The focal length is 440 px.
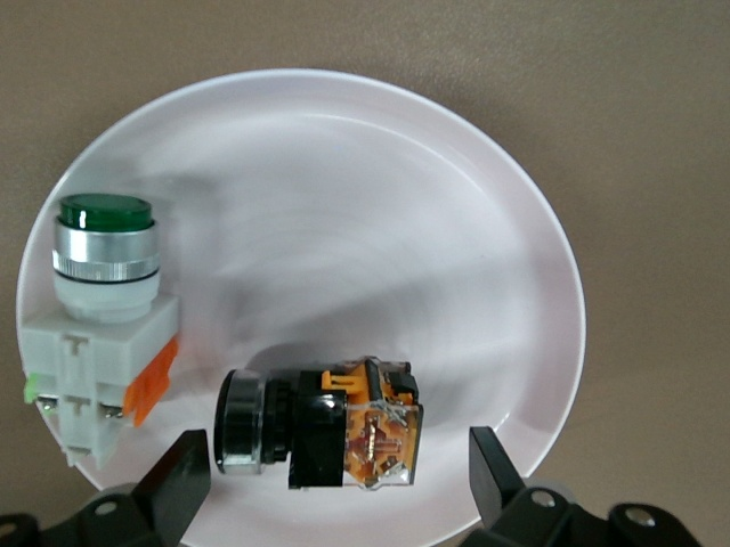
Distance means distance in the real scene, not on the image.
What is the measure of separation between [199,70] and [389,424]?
0.418 feet

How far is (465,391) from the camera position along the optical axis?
170 millimetres

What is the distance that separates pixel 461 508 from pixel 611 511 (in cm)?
8.9

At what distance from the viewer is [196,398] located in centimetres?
16.9

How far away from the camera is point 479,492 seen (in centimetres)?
13.5

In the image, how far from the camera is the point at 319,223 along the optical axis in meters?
0.148

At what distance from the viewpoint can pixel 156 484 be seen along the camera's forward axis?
0.115 meters

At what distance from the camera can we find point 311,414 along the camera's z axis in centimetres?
14.6

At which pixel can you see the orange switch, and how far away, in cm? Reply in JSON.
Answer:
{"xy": [319, 429], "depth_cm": 14.6}

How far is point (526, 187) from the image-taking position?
0.129 meters

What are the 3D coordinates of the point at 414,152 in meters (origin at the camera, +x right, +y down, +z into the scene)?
(0.015, -0.039, 0.138)

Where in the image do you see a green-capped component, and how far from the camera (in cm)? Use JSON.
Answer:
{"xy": [104, 307], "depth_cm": 12.6}

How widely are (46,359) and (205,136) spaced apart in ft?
0.259

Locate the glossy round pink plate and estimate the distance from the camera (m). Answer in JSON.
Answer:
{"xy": [457, 227], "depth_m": 0.147}

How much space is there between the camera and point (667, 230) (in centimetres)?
15.4

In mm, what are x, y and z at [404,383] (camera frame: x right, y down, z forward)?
(13, 38, 155)

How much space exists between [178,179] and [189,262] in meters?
0.028

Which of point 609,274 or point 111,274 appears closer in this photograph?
point 111,274

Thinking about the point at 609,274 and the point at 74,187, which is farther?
the point at 609,274
